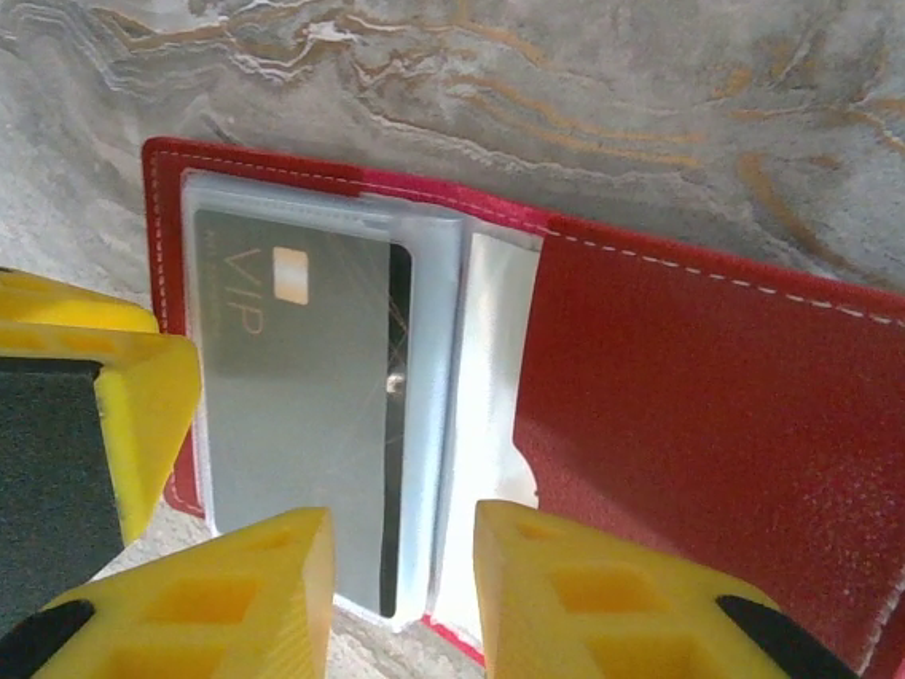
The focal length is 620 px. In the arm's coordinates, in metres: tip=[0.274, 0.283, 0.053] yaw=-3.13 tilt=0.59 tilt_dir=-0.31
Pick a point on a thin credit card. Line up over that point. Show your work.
Thin credit card: at (301, 321)
Where the gripper would land: (491, 444)
Error right in the image ≈ -0.039 m
Error up in the image ≈ 0.021 m
Image right, in the arm's axes = (cos(yaw), sin(yaw)) = (cos(-3.13), sin(-3.13)) = (-1.000, -0.012)
Image up, in the arm's axes = (-sin(yaw), cos(yaw)) = (0.012, -1.000)
Move = error right · image right + error up · image up = -0.039 · (-1.000, -0.012) + 0.021 · (0.012, -1.000) = (0.039, -0.021) m
Goal = tip + move = (0.274, 0.283) + (0.039, -0.021) = (0.313, 0.262) m
Distance to move = √(0.039² + (-0.021)²) = 0.044 m
Lined up already (within 0.02 m)? 0.044 ≥ 0.02, so no
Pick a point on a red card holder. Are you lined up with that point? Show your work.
Red card holder: at (711, 407)
Where the gripper would land: (491, 444)
Error right in the image ≈ 0.036 m
Error up in the image ≈ 0.017 m
Image right, in the arm's axes = (cos(yaw), sin(yaw)) = (cos(-3.13), sin(-3.13)) = (-1.000, -0.012)
Image up, in the arm's axes = (-sin(yaw), cos(yaw)) = (0.012, -1.000)
Move = error right · image right + error up · image up = 0.036 · (-1.000, -0.012) + 0.017 · (0.012, -1.000) = (-0.036, -0.017) m
Goal = tip + move = (0.274, 0.283) + (-0.036, -0.017) = (0.238, 0.266) m
Distance to move = √((-0.036)² + (-0.017)²) = 0.040 m
Lined up (within 0.02 m)? 0.040 ≥ 0.02, so no
